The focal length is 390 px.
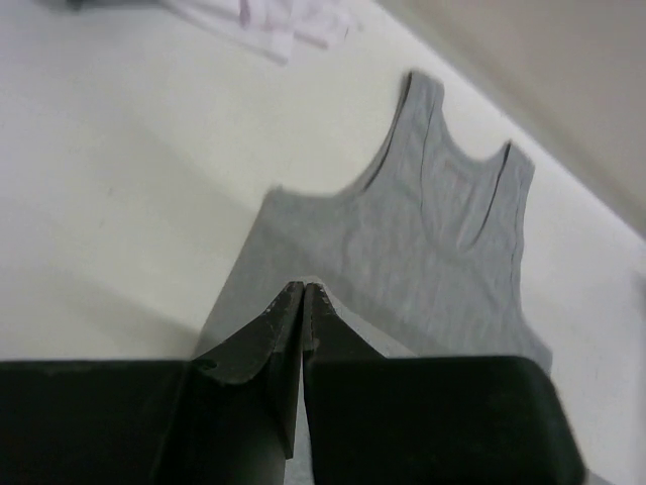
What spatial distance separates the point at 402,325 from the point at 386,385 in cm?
35.1

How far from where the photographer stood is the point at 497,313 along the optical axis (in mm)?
427

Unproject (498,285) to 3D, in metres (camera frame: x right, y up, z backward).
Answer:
(0.204, -0.042, -0.436)

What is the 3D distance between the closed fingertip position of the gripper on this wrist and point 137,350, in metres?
0.176

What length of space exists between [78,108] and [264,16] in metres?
0.178

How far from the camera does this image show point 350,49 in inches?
16.03

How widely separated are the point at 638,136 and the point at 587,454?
0.393 meters

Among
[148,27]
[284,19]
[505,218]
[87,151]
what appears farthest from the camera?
[505,218]

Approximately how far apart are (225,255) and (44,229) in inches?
4.79

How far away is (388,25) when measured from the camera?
1.442ft

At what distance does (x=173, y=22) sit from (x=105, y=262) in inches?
8.18

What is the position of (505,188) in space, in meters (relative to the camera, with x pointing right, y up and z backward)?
(0.230, 0.072, -0.474)

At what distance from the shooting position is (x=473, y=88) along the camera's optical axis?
48.6 centimetres

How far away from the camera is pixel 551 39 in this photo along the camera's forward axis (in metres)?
0.438

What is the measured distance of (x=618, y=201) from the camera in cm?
58.8

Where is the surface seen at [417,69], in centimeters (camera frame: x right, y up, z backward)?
(11.7, 20.5, -44.8)

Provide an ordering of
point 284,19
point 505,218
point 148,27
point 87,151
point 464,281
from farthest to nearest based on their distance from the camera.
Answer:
point 505,218 → point 464,281 → point 284,19 → point 148,27 → point 87,151

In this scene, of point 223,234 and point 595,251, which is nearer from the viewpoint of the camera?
point 223,234

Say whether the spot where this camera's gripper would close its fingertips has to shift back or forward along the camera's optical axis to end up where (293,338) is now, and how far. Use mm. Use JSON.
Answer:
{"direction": "back", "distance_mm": 52}

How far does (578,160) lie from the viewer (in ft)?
1.831

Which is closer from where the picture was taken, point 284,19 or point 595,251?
point 284,19

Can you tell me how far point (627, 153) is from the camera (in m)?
0.522

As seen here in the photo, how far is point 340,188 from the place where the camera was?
36.8 cm

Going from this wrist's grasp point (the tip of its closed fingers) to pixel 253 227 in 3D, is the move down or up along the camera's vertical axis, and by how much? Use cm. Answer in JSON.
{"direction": "up", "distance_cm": 3.3}

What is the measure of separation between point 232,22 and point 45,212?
0.220 m

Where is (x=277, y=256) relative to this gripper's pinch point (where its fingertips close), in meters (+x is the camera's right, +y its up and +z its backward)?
(-0.027, 0.010, -0.178)
